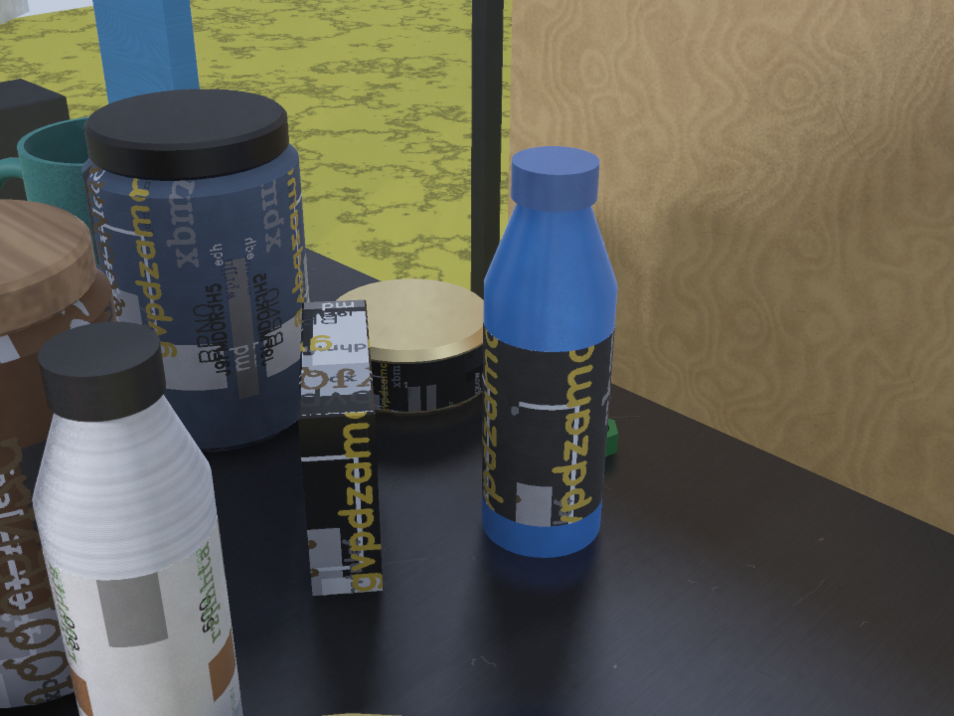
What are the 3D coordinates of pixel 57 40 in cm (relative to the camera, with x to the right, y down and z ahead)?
(-166.1, -125.6, 443.5)

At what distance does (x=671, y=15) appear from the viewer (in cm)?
71.0

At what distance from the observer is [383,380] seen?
511 mm

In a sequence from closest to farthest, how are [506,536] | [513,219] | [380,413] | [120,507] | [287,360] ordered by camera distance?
[120,507] → [513,219] → [506,536] → [287,360] → [380,413]

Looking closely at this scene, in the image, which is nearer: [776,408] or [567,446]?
[567,446]

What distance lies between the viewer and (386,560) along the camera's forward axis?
16.96 inches

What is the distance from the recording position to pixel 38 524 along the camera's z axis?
298 mm

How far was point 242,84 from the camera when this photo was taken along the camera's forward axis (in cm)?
388.5

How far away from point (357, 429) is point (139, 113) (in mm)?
179

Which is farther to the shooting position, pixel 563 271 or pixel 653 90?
pixel 653 90

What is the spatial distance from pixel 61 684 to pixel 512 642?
5.87 inches

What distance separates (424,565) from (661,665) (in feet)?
0.322

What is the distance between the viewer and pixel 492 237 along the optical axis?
2.040 metres

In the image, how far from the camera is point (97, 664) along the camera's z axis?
12.17 inches

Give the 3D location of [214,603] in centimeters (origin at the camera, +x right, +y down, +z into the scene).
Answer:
(-7.5, 7.0, 31.8)

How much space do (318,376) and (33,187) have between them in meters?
0.213

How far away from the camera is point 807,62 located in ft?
2.154
